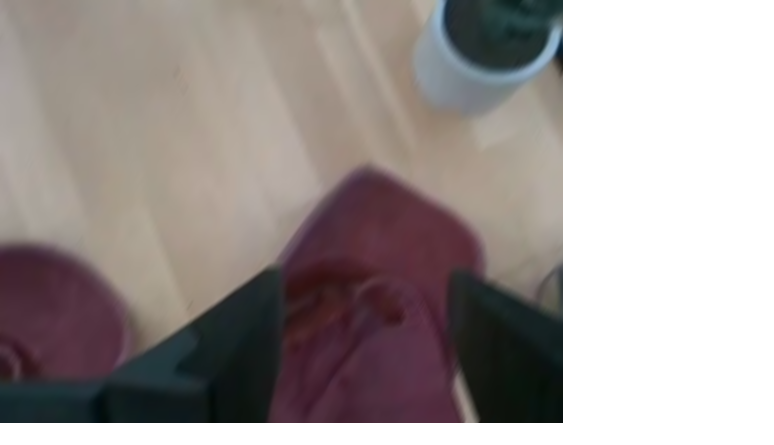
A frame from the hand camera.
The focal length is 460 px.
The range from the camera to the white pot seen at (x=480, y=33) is 12.9 in.
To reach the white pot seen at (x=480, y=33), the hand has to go right.
